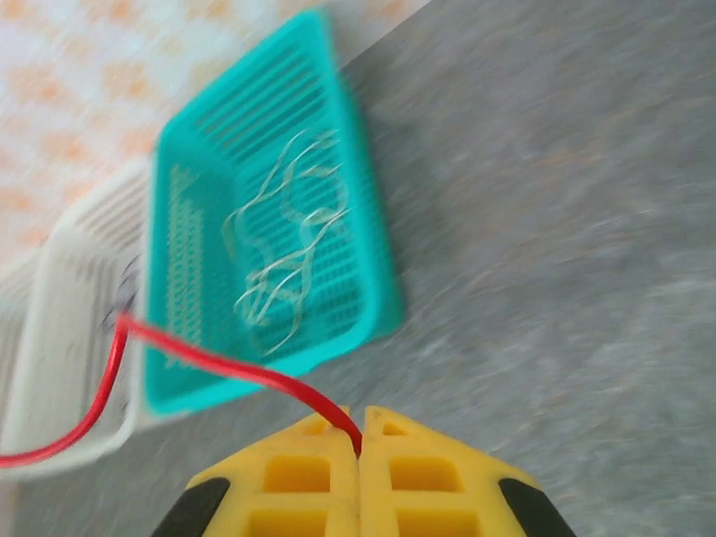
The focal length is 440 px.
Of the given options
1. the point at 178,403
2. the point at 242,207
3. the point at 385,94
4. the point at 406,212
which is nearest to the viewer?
the point at 178,403

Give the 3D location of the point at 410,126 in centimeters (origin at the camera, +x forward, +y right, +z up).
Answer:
(45.1, 4.9, 14.2)

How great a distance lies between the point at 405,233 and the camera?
1.366ft

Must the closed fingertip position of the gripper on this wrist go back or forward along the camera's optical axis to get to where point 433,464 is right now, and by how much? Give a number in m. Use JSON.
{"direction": "back", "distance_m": 0.022}

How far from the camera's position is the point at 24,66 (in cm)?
46.2

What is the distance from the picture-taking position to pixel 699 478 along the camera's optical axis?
253 millimetres

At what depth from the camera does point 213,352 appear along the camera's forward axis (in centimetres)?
45.3

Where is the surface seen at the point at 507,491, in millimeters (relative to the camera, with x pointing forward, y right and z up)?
(61, 20, -32)

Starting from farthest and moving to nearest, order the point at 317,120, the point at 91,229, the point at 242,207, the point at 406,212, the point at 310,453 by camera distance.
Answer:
the point at 91,229 → the point at 242,207 → the point at 317,120 → the point at 406,212 → the point at 310,453

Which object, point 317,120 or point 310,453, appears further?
point 317,120

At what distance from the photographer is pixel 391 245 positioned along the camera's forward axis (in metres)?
0.42

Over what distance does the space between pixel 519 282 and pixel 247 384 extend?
8.79 inches

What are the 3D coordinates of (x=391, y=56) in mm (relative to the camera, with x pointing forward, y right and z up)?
(497, 33, 238)

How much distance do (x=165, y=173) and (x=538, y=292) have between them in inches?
16.74

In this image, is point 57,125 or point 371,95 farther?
point 57,125

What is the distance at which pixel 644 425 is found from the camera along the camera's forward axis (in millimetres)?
274

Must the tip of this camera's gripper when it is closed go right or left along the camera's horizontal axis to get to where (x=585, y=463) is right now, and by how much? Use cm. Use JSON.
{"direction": "right", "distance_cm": 14.6}

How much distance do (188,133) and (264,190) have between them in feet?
0.38

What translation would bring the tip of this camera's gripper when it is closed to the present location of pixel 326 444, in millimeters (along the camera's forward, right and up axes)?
(-19, -7, 5)

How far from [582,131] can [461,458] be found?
351 millimetres

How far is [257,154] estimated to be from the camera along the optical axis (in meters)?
0.56

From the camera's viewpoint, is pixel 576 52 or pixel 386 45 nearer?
pixel 576 52

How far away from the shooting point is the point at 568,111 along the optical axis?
1.183 ft

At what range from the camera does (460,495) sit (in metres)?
0.06

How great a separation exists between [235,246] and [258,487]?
1.619 feet

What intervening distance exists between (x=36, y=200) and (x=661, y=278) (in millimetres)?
762

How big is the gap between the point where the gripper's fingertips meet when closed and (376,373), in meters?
0.30
